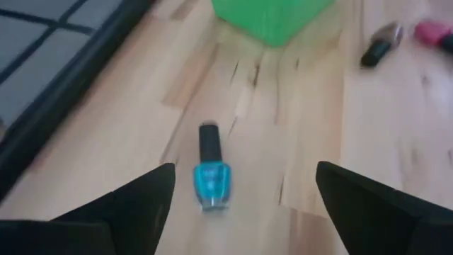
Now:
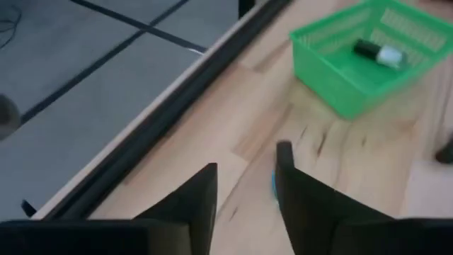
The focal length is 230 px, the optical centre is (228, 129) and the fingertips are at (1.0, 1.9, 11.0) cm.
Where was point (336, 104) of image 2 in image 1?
[266, 34]
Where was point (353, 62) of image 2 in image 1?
out of view
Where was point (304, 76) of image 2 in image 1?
[227, 14]
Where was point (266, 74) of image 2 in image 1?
[186, 20]
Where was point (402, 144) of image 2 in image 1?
[331, 58]
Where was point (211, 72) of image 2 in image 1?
[123, 25]
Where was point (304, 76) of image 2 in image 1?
[226, 14]
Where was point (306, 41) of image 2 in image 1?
out of view
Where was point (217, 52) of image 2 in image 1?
[123, 3]
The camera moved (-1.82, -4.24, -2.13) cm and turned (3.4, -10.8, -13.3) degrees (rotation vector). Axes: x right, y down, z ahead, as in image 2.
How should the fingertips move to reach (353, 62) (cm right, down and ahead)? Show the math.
Same point in image 1: out of view, so can't triangulate
Estimated depth ≈ 29.6 cm
Right of the camera ≈ 16.3 cm
Down from the camera ≈ -8.7 cm
Offset = (right, down, depth) − fingertips = (16.3, -8.7, 29.6) − (1.0, 1.9, 11.0) = (15.3, -10.6, 18.6) cm
Between the fingers? no
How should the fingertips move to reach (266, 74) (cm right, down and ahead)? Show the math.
Same point in image 1: (186, 20)
Lens distortion: small
Without the rotation = (186, 20) rotated by (-3.4, 10.8, 13.3) degrees = (254, 35)
Parallax in y = 35 − 74 = -39 px
Pixels from centre = 35 − 129 = -94 px
Depth = (focal length × move down − pixels from centre × move ahead) ÷ parallax = (230 × (-4.24) − (-94) × (-2.13)) ÷ (-39) = (-975.2 − 200.22) ÷ (-39) = -1175.42 ÷ (-39) = 30.1 cm
Right of the camera = (x − centre x) × depth ÷ focal length = (266 − 228) × 30.1 ÷ 230 = 5.0 cm
Down from the camera = (y − centre y) × depth ÷ focal length = (74 − 129) × 30.1 ÷ 230 = -7.2 cm
Offset = (right, down, depth) − fingertips = (5.0, -7.2, 30.1) − (1.0, 1.9, 11.0) = (4.0, -9.1, 19.1) cm
Between the fingers? no
